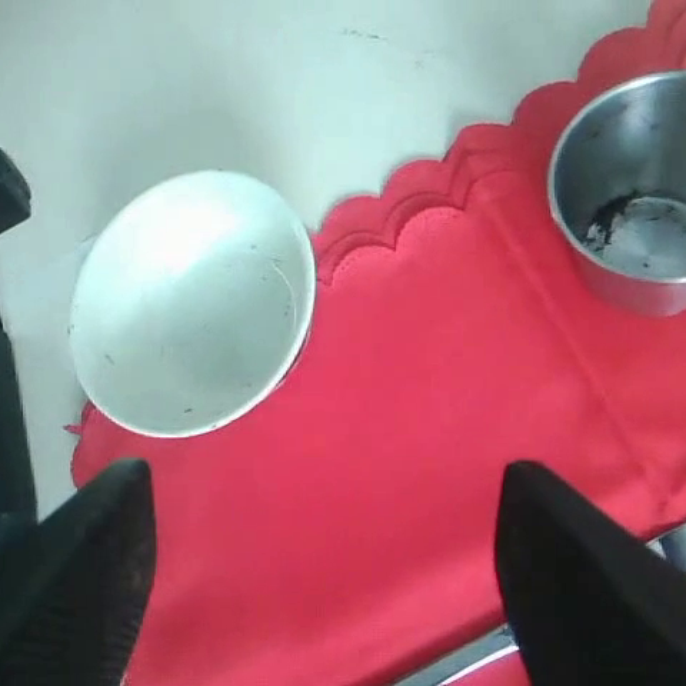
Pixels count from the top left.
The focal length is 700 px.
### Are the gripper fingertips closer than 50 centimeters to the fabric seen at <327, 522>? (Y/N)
Y

